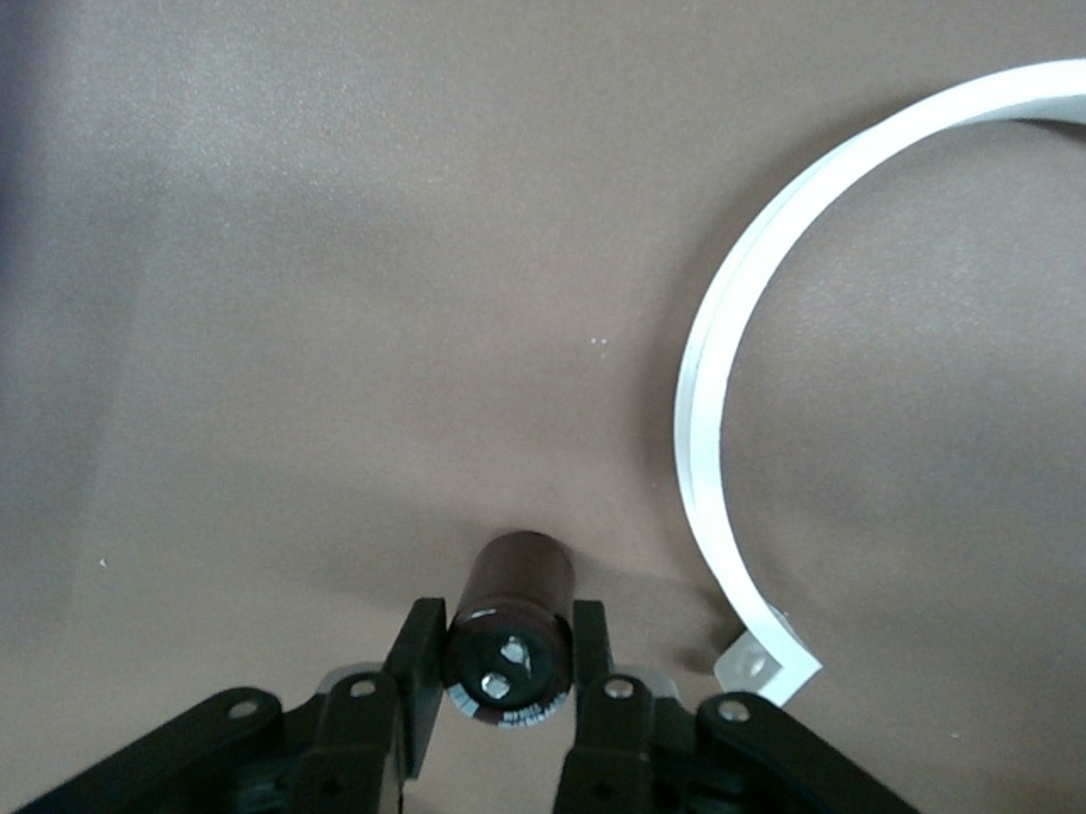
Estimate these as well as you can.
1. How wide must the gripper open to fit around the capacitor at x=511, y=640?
27 mm
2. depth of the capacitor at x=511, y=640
142 mm
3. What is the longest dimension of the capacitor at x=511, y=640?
51 mm
